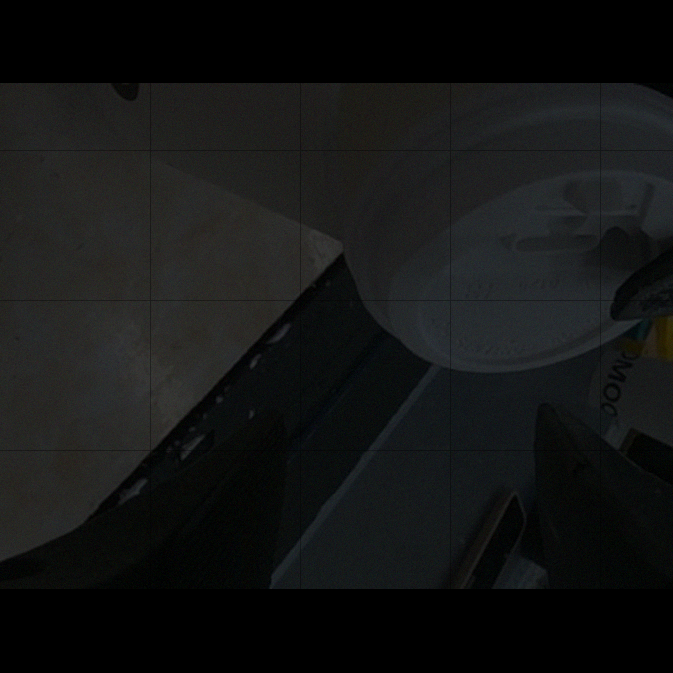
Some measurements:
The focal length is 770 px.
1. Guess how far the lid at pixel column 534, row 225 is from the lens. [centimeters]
About 16.0 cm.
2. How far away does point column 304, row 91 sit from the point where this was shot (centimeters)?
About 17.6 cm.
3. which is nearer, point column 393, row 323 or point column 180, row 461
Point column 393, row 323.
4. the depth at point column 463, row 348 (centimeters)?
About 18.7 cm.
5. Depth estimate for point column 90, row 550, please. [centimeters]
About 8.2 cm.
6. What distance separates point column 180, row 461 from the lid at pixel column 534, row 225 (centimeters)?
About 21.8 cm.
